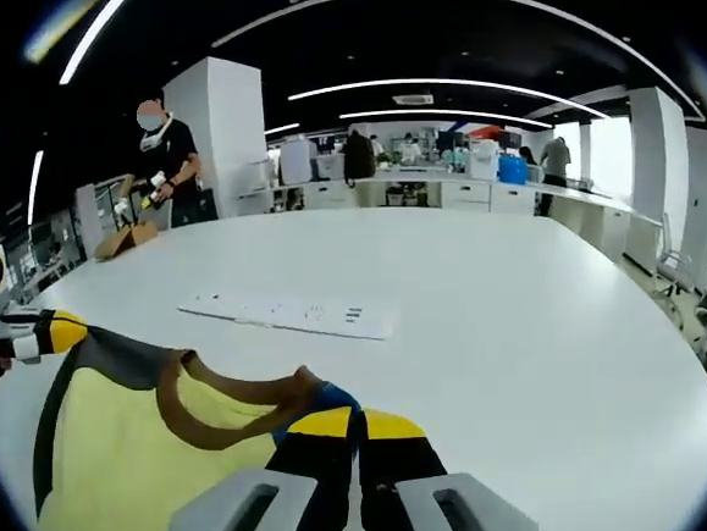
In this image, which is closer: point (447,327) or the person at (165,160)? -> The nearer one is point (447,327).
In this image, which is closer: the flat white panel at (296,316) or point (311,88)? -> The nearer one is the flat white panel at (296,316).
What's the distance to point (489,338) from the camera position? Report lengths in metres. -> Roughly 0.209 metres.
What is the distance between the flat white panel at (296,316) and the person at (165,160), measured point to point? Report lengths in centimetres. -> Estimated: 139.6 centimetres.
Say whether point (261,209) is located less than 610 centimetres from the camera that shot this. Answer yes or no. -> Yes.
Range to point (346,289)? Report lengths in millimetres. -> Around 322 millimetres.
